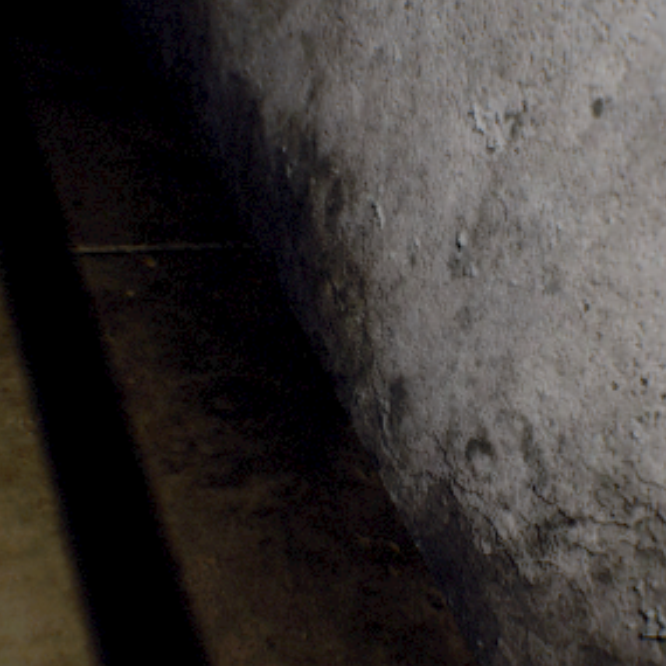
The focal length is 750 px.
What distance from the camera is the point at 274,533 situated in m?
1.17

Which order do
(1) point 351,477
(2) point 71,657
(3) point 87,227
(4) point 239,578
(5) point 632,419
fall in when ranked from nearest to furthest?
(5) point 632,419 < (2) point 71,657 < (4) point 239,578 < (1) point 351,477 < (3) point 87,227

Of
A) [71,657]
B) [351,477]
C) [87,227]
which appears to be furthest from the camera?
[87,227]

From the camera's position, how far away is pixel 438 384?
3.69 feet

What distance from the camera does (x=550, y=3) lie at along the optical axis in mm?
851

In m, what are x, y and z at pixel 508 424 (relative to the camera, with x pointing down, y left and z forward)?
(0.12, -0.24, 0.99)

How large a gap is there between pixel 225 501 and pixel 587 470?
57 cm

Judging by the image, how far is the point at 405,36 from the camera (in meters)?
1.11

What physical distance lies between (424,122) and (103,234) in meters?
0.74

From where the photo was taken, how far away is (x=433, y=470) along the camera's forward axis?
1158 mm

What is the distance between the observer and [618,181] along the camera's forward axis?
0.79m

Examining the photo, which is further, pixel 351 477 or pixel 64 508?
pixel 351 477

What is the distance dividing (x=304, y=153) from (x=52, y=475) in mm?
713

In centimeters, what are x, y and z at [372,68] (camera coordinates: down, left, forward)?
(-42, -7, 119)

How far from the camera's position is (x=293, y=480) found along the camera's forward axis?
1.25 metres

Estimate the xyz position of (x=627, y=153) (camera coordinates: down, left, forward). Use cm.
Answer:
(-19, -32, 78)

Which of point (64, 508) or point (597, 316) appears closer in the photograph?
point (597, 316)

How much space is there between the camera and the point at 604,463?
850 mm

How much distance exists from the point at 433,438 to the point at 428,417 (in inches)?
1.3

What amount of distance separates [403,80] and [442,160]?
0.51 feet

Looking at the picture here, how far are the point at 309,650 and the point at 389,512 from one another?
0.28 meters

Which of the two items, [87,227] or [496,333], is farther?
[87,227]

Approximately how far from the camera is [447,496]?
113 centimetres
